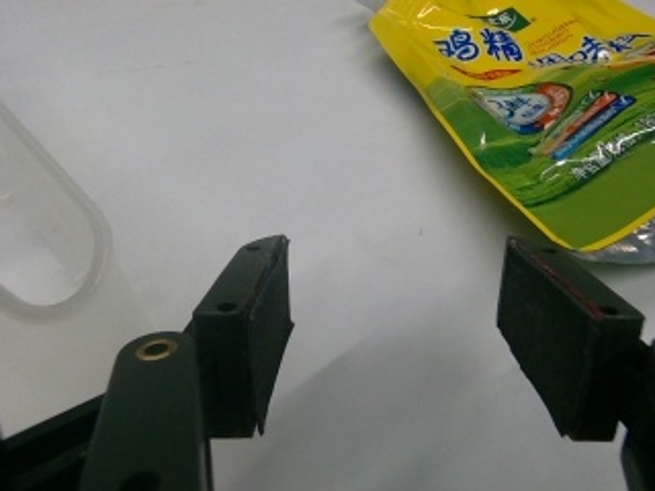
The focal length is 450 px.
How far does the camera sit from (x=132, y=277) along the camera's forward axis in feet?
0.466

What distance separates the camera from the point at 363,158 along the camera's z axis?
171 millimetres

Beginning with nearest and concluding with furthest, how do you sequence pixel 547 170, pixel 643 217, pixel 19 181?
pixel 643 217
pixel 547 170
pixel 19 181

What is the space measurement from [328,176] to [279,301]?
3.26 inches

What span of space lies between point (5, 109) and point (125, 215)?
100 mm

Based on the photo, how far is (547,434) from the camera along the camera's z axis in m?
0.104

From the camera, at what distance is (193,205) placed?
16.0 cm

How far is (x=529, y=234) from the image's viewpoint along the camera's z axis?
0.470 feet

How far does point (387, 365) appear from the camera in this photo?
118mm

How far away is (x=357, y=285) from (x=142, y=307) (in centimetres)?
6.4

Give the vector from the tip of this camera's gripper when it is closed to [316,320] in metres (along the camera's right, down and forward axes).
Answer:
(-0.019, 0.014, 0.016)

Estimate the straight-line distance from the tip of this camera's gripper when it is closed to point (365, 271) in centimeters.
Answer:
2.5

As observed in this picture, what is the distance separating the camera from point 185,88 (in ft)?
0.685

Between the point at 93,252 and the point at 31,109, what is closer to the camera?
the point at 93,252

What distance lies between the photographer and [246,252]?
92mm

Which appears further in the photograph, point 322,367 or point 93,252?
point 93,252

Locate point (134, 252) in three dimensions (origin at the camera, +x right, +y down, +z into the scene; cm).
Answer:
(-6.3, 0.2, 14.8)

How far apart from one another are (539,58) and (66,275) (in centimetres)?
21.6

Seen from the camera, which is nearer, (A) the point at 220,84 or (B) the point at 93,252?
(B) the point at 93,252

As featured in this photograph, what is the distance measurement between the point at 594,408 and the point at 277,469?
0.070 metres

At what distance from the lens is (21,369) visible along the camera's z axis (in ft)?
0.410

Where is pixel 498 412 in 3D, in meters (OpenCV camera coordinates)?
(0.043, 0.042, 0.108)

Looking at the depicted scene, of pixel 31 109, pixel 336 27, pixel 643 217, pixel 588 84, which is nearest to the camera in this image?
pixel 643 217

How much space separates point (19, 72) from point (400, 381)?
236 mm

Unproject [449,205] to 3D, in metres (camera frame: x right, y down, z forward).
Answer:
(0.043, -0.014, 0.153)

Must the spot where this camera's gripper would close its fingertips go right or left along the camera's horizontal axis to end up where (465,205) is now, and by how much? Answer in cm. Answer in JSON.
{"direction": "right", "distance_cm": 3.2}

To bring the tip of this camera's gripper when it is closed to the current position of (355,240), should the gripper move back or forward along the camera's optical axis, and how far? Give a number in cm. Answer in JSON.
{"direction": "forward", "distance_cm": 3.3}
